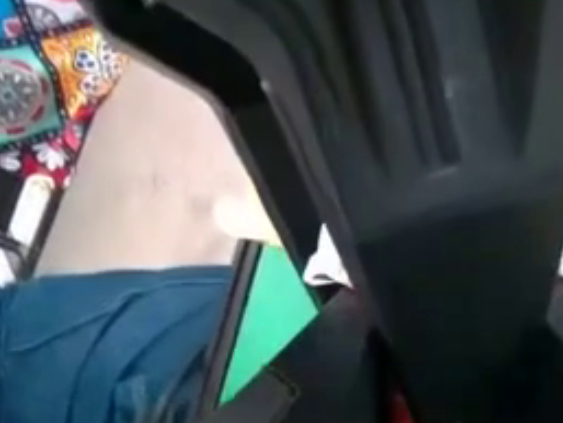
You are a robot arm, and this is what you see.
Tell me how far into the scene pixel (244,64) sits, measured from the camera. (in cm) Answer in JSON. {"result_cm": 12.0}
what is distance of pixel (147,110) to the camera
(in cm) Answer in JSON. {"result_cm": 221.2}
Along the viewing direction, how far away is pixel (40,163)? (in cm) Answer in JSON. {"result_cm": 232.7}
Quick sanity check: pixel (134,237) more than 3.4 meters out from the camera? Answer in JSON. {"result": false}
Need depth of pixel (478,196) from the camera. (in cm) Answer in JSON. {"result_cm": 7.3}
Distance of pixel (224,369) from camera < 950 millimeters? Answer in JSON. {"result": true}
